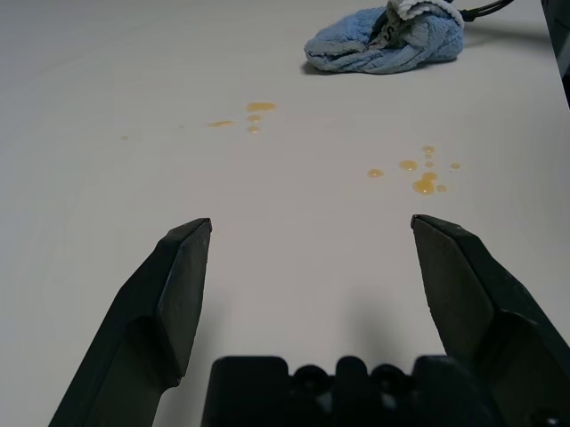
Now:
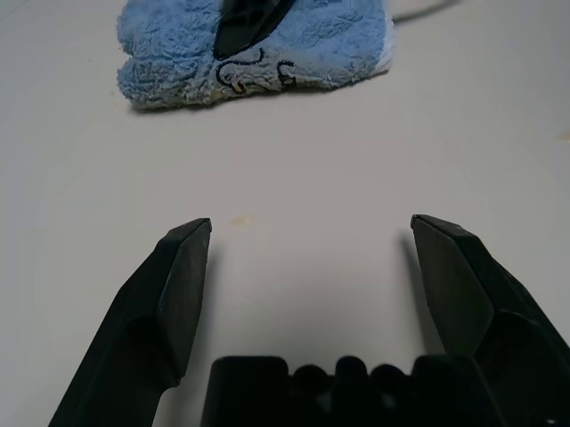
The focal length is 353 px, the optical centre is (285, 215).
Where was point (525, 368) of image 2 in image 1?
on the gripper
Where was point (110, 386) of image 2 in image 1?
on the gripper
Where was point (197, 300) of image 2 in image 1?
on the gripper
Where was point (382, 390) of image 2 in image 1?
on the gripper
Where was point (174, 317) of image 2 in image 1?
on the gripper
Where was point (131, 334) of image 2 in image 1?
on the gripper
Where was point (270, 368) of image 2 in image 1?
on the gripper
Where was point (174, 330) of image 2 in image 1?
on the gripper
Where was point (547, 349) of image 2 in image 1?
on the gripper
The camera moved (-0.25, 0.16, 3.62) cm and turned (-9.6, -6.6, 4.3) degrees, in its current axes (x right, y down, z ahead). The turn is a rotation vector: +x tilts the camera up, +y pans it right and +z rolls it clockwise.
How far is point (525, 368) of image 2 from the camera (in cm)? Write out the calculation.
In image 1: it moves with the camera, so can't triangulate
Depth ≈ 7.4 cm
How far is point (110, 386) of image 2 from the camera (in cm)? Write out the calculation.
In image 1: it moves with the camera, so can't triangulate
Depth ≈ 6.3 cm
